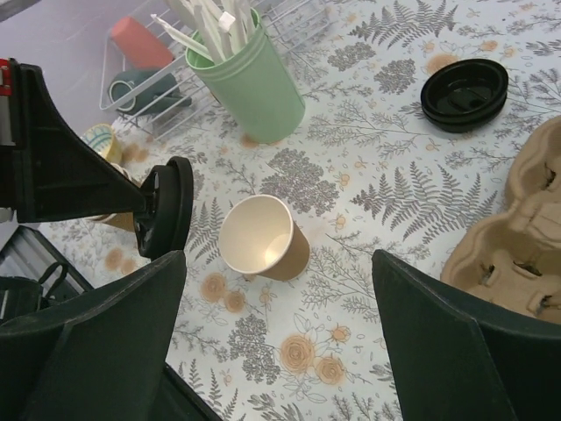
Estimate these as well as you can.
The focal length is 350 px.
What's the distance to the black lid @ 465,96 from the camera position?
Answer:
~400 millimeters.
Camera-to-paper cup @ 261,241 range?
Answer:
~440 millimeters.
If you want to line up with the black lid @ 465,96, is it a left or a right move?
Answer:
Right.
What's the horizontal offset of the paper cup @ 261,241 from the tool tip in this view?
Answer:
Left by 24 millimeters.
